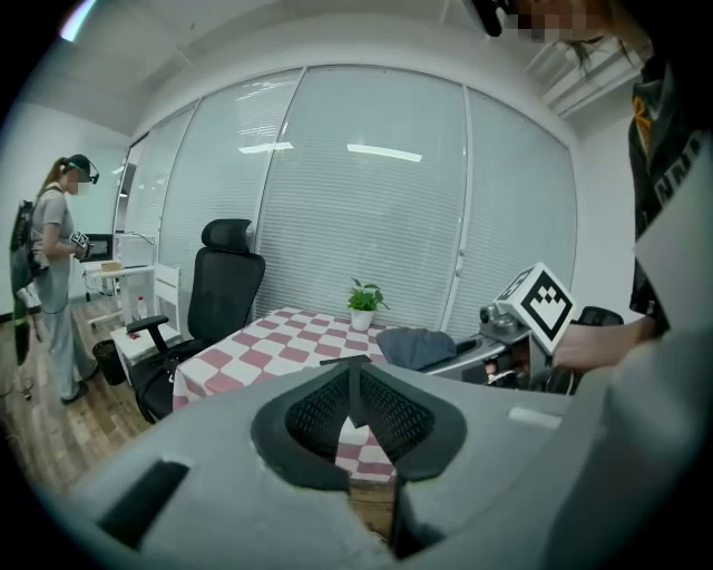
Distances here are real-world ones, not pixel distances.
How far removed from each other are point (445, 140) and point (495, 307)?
1.05m

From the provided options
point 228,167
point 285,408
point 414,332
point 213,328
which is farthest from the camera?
point 228,167

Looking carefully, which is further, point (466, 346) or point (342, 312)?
point (342, 312)

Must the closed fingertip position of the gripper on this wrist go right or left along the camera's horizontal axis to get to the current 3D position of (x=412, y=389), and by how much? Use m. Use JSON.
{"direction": "right", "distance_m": 0.019}

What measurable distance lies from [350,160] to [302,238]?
0.49 metres

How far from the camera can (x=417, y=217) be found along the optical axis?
79.1 cm

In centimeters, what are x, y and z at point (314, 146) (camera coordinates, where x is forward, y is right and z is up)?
(77.4, -23.3, 76.5)

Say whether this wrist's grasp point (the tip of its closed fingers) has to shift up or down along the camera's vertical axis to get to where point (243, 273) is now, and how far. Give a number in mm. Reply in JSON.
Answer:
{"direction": "up", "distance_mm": 101}

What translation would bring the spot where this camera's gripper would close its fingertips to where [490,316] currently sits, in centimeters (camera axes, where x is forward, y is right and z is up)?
(6.7, 16.1, 1.1)

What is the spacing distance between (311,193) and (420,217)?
581mm

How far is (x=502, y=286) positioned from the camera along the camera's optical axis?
0.79 metres

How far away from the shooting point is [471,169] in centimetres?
71.8

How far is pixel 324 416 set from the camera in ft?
0.25

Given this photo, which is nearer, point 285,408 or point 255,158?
point 285,408

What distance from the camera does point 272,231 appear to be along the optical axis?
33.53 inches

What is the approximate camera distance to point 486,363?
13.9cm

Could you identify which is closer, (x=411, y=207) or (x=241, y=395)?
(x=241, y=395)

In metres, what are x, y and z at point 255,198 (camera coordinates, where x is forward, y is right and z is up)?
(0.817, -0.573, 0.481)

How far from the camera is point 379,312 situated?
0.86 metres

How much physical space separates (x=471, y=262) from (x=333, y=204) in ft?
2.58

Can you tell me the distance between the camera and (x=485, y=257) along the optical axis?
0.78 meters

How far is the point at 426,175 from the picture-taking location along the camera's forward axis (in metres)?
0.76

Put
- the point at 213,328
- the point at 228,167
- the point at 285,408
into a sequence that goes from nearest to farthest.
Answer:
the point at 285,408 < the point at 213,328 < the point at 228,167

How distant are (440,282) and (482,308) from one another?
2.246 ft

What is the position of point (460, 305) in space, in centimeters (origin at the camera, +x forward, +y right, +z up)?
(82.2, 56.4, -12.3)

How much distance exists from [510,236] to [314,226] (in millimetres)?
1113

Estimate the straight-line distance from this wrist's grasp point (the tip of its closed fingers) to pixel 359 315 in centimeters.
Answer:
60.0
